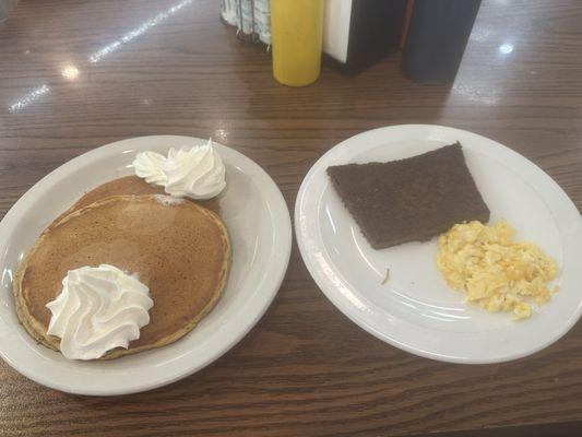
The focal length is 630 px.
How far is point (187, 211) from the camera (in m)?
0.513
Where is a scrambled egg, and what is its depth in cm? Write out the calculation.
Location: (495, 268)
Edge pixels: (439, 241), (551, 293)
Span in the image = √((551 − 439)² + (293 − 241)²) = 123 px
True span ≈ 9.5 cm
Depth = focal length × true span / span in the image = 630 × 9.5 / 123 = 48.7 cm
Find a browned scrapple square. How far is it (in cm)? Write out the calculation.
Location: (410, 196)
Edge pixels: (342, 199), (478, 192)
Span in the image = √((478 − 342)² + (199 − 192)²) = 136 px
True span ≈ 11.5 cm
Depth = focal length × true span / span in the image = 630 × 11.5 / 136 = 53.3 cm
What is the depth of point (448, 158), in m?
0.550
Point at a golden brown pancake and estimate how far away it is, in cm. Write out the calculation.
Location: (139, 249)
Edge pixels: (16, 273), (228, 254)
Span in the image = √((228 − 16)² + (273 − 254)²) = 213 px
True span ≈ 16.4 cm
Depth = focal length × true span / span in the image = 630 × 16.4 / 213 = 48.5 cm
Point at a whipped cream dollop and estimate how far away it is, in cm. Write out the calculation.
Location: (98, 311)
Edge pixels: (50, 334), (144, 285)
Span in the image = √((144 − 50)² + (334 − 285)²) = 106 px
True span ≈ 7.5 cm
Depth = focal length × true span / span in the image = 630 × 7.5 / 106 = 44.6 cm
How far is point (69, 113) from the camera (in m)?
0.644
